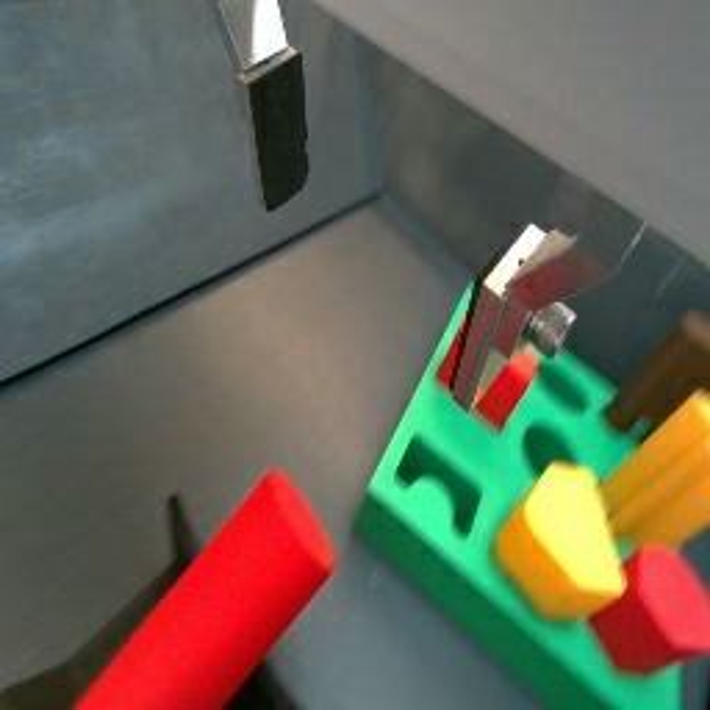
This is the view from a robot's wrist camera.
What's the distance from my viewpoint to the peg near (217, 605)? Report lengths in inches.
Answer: 7.5 inches
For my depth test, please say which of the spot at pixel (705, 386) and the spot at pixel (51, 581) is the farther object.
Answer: the spot at pixel (705, 386)
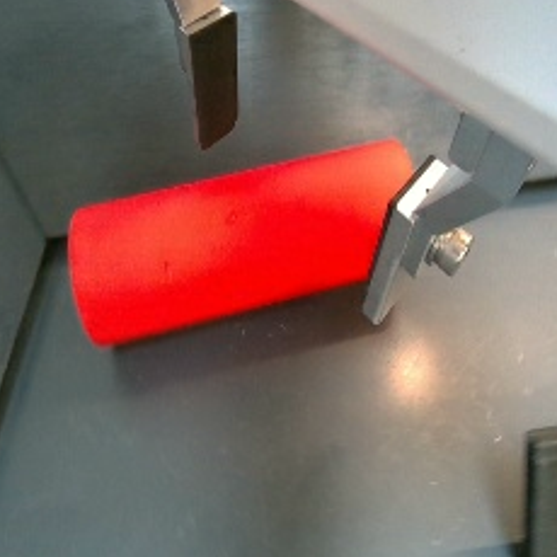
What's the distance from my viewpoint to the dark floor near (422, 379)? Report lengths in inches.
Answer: 6.8 inches
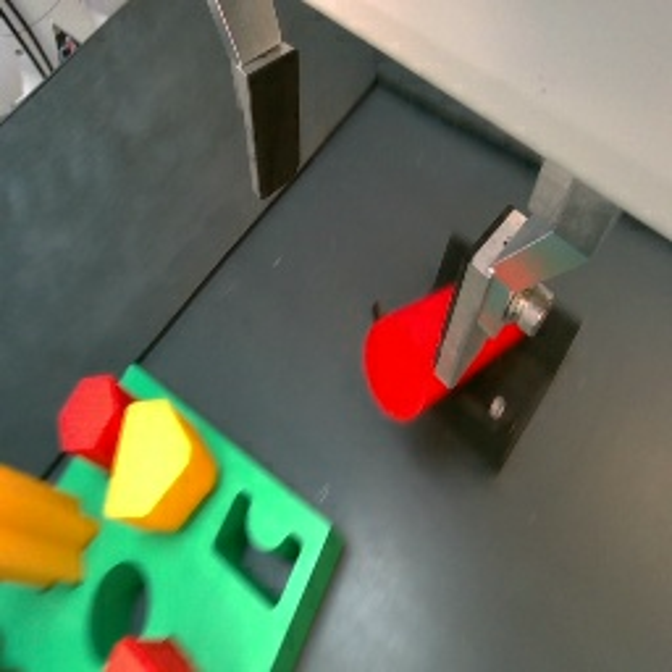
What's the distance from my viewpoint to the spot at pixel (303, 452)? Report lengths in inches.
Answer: 14.5 inches
